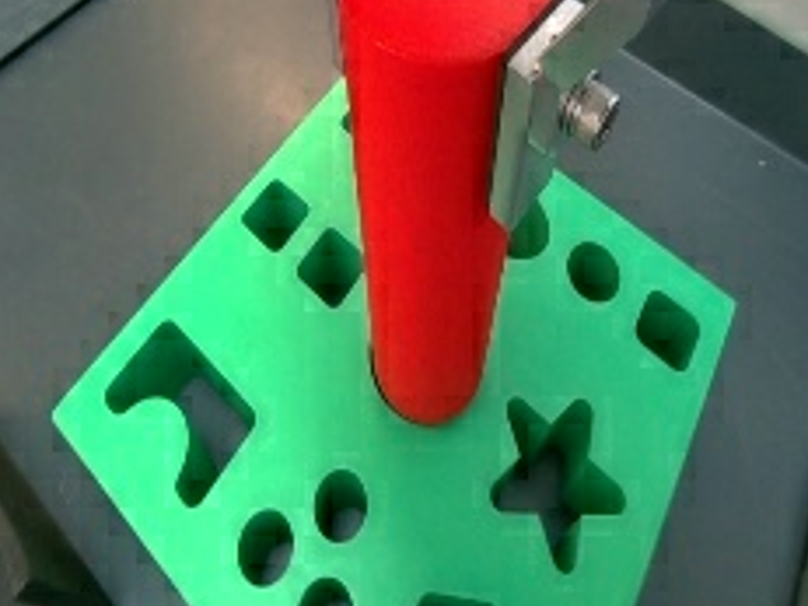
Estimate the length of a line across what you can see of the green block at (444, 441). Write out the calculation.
Physical size ~ 24.3 cm
Opposite edges: (133, 315), (658, 528)
Apparent size = sqrt((658 - 133)**2 + (528 - 315)**2) = 567 px
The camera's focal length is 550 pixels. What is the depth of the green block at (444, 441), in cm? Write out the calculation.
Depth = focal length * physical size / apparent size = 550 * 24.3 / 567 = 23.6 cm
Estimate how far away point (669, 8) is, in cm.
37.8
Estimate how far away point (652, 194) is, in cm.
35.8
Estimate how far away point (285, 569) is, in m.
0.254
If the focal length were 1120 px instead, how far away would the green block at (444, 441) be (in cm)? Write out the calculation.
Depth = focal length * physical size / apparent size = 1120 * 24.3 / 567 = 48.0 cm
